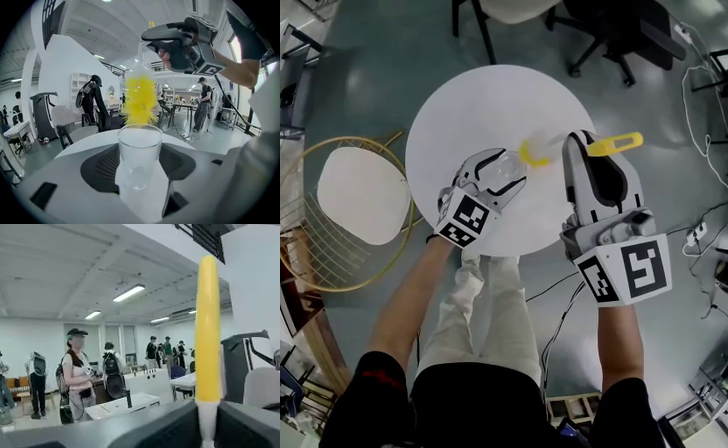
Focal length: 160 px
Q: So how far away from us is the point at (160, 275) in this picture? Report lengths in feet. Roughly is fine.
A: About 11 feet.
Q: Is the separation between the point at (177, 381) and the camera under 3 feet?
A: No.
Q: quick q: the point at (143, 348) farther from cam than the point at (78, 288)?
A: Yes.
